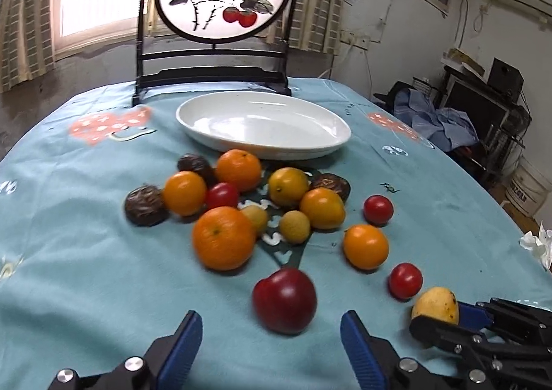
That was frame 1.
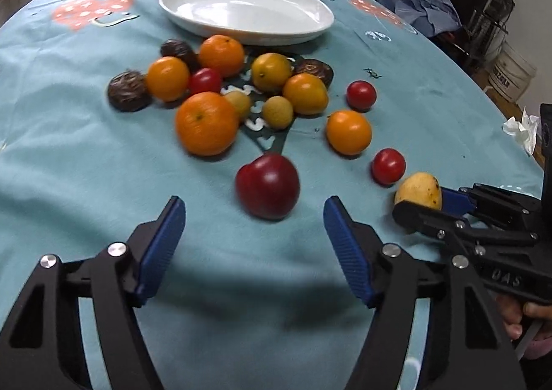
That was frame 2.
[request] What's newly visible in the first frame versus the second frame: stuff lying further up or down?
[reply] up
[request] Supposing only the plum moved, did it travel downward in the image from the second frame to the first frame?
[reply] yes
